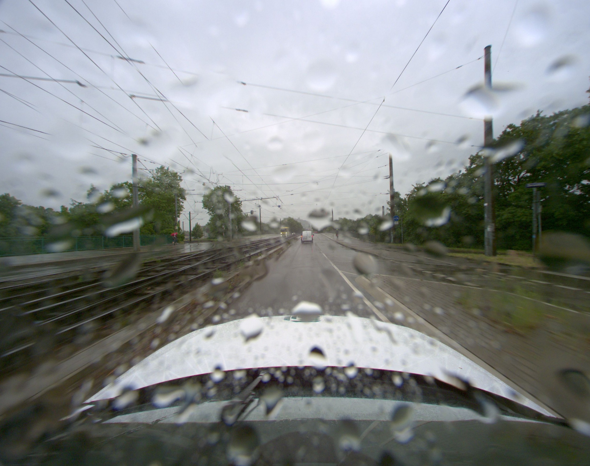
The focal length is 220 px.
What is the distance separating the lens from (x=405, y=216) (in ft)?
85.1

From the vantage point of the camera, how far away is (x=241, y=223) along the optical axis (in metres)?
60.1

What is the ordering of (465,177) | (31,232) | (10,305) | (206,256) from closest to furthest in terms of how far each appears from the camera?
(10,305) < (206,256) < (465,177) < (31,232)

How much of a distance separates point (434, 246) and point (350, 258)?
442 inches

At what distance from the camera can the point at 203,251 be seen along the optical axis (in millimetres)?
17243

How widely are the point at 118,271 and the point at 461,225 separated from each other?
24.6 metres

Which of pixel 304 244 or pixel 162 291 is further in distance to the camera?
pixel 304 244

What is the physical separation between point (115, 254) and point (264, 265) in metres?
13.0

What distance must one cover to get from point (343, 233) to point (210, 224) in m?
37.8

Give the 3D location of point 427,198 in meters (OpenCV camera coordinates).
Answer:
(11.64, -3.02, 20.05)

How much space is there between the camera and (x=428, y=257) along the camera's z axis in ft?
40.5

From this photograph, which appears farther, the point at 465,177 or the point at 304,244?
the point at 304,244

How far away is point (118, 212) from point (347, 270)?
2918cm

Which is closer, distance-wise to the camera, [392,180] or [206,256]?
[206,256]

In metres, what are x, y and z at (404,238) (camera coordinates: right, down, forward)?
(11.62, 0.69, 24.29)

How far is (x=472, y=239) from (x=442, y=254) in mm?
8587

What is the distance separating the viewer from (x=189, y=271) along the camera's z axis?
905 centimetres

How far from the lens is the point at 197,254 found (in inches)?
622

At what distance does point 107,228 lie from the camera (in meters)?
23.8

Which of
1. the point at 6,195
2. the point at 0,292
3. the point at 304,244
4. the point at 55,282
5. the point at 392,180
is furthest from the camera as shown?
the point at 6,195

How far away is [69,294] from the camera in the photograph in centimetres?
532

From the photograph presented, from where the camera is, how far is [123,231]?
26710mm

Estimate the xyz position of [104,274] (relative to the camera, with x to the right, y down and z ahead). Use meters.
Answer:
(-7.73, 1.69, 8.77)
